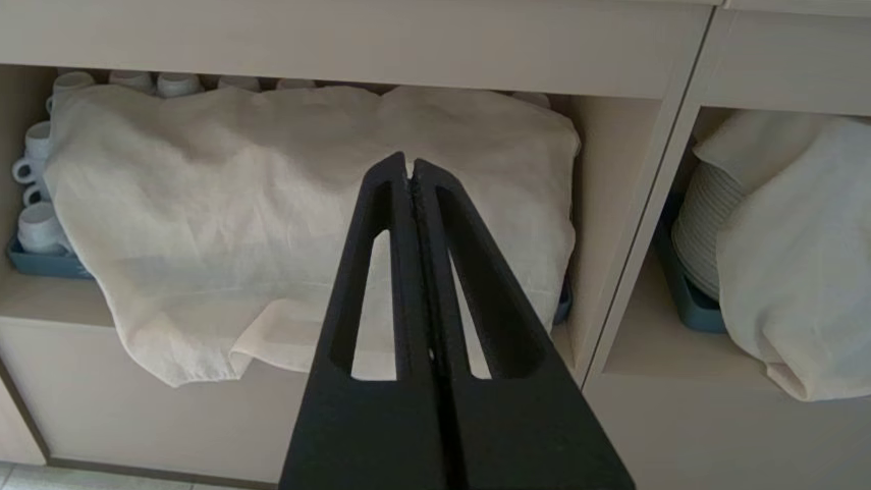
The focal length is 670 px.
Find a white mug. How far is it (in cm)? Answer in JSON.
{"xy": [41, 233], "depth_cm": 96.7}
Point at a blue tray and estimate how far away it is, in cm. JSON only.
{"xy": [698, 308], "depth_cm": 89.2}
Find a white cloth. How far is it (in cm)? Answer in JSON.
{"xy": [204, 182], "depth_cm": 89.0}
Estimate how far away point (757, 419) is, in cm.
87.1
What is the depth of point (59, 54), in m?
0.66
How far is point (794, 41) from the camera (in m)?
0.55
